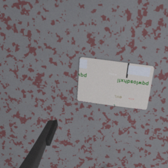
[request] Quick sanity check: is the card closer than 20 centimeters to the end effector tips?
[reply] yes
